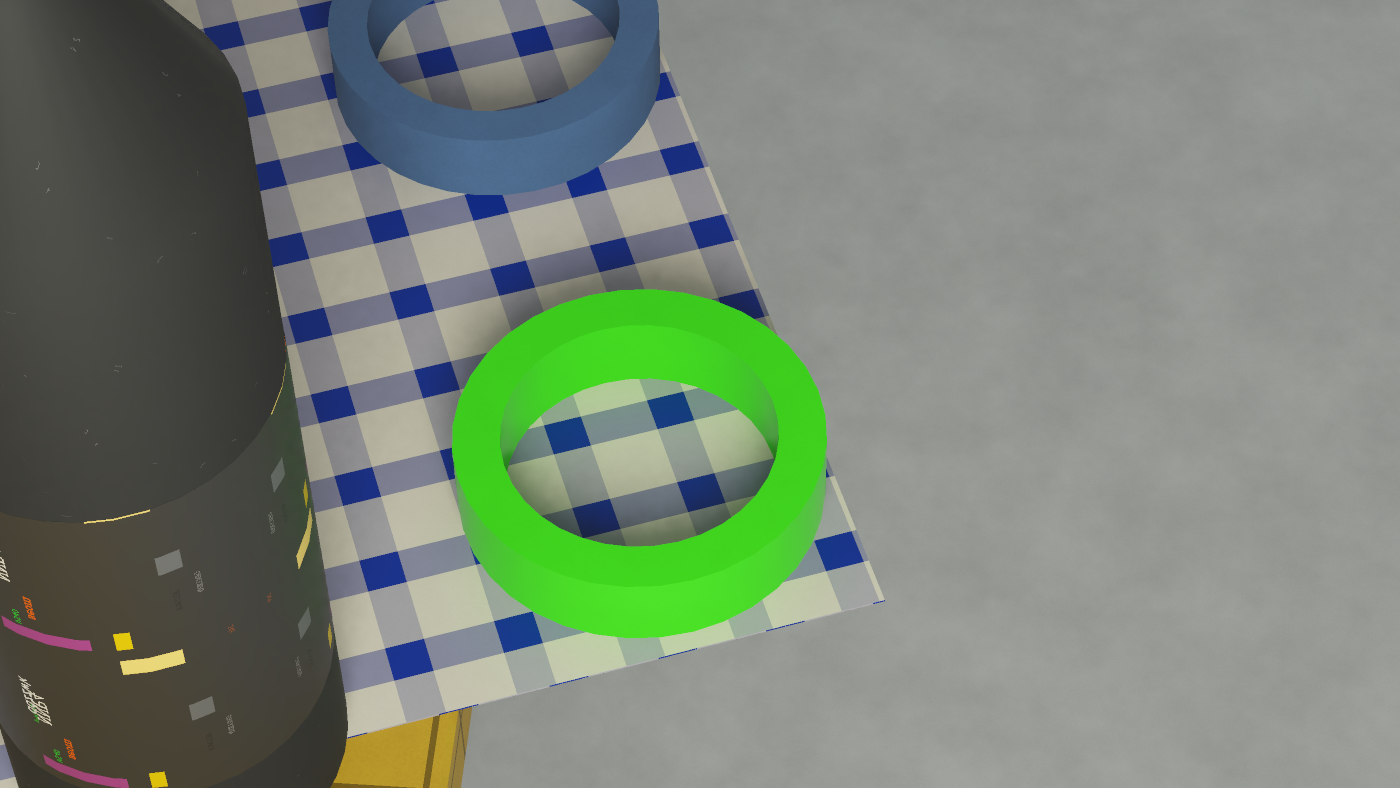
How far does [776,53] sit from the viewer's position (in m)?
2.318

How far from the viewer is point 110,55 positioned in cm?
68.6

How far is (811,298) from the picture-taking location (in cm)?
218.5

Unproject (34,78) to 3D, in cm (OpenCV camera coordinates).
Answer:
(-13.1, -6.2, 67.8)

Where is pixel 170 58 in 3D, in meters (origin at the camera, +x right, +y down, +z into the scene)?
(-0.108, -0.069, 0.703)

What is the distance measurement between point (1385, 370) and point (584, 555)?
51.89 inches

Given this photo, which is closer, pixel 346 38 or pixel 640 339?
pixel 640 339

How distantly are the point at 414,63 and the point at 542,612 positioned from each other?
211mm

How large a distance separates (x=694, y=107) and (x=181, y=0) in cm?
122.8

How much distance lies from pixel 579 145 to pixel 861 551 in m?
0.160

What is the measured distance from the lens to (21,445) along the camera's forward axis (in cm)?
73.5

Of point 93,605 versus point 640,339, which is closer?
point 93,605

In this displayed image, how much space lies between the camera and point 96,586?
2.543 ft

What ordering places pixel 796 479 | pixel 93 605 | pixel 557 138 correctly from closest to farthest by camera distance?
pixel 93 605
pixel 796 479
pixel 557 138

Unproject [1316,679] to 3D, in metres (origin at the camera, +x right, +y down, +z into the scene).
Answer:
(0.359, 0.166, 2.002)

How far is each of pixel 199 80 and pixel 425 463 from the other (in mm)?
264

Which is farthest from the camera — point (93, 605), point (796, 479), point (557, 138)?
point (557, 138)

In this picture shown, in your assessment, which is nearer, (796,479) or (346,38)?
(796,479)

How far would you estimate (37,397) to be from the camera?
28.38 inches

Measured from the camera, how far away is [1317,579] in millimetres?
2046

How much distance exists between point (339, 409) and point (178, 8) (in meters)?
0.170

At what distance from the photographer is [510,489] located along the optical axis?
3.029ft

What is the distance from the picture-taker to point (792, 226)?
7.292 feet
